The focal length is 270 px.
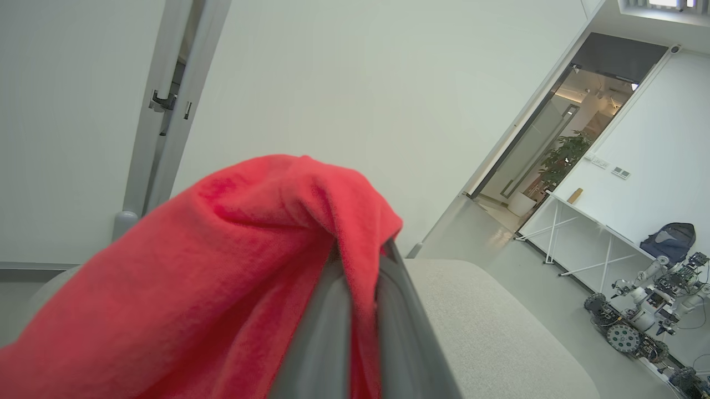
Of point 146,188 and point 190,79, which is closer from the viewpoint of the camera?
point 190,79

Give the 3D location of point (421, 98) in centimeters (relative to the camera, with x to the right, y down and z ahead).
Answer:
(18.1, -27.0, 73.4)

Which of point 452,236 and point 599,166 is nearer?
point 452,236

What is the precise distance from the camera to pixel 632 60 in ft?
9.668

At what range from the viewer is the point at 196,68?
48.1 centimetres

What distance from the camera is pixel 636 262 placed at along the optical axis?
2.584 metres

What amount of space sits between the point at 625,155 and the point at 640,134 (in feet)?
0.824

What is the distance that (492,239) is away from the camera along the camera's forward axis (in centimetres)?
313.3

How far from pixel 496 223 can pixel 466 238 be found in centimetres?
125.9

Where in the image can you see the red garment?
(221, 265)

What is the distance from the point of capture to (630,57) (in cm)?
296.7

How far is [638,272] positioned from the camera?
2555mm

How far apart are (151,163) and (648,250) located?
3853mm

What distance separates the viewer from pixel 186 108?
0.509 metres

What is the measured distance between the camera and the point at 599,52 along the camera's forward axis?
325.9 cm

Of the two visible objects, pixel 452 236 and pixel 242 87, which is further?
pixel 452 236

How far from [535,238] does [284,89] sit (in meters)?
3.876

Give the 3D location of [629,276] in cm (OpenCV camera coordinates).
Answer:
(273.8, 77.9, 260.0)
